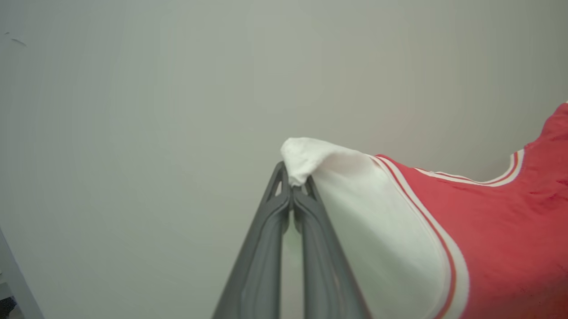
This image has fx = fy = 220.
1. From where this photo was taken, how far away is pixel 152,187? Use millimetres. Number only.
339
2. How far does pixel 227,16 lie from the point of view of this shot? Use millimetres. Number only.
321
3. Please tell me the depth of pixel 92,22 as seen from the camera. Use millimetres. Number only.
300
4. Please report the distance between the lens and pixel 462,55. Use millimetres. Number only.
362
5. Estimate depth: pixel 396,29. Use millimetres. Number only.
348
